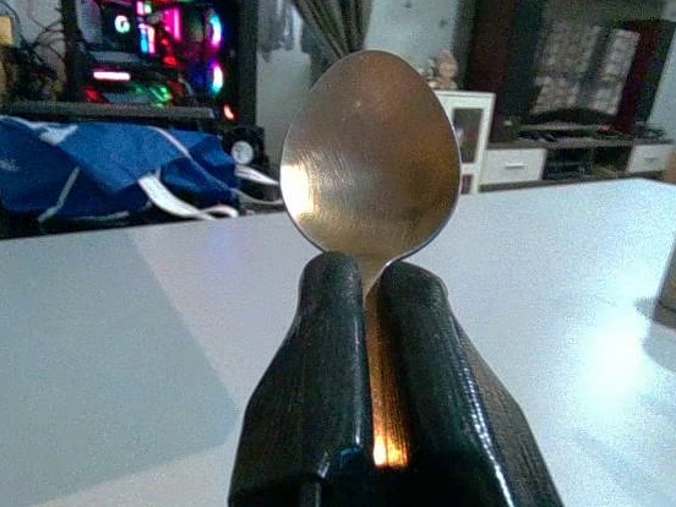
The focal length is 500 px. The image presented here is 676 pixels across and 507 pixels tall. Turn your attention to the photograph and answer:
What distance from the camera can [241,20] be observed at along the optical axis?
1170 mm

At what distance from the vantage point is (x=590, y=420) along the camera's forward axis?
0.36 m

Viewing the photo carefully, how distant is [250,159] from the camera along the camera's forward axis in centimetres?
106.0

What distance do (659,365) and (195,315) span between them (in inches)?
16.36

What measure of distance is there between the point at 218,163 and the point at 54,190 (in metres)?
0.29

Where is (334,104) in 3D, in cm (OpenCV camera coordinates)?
(-0.1, -4.0, 13.3)

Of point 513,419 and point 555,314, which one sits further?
point 555,314

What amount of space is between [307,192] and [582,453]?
11.62 inches

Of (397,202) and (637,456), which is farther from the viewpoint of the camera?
(637,456)

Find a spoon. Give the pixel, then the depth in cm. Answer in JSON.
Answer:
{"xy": [371, 158], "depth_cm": 12.8}

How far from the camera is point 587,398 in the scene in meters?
0.38

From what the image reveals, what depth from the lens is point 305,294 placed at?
87 millimetres

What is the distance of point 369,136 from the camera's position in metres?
0.13

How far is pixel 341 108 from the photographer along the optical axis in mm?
132

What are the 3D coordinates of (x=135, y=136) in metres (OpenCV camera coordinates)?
(-0.320, -0.185, 0.778)

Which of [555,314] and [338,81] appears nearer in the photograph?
[338,81]

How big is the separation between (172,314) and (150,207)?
38.3cm

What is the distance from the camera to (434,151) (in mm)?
125
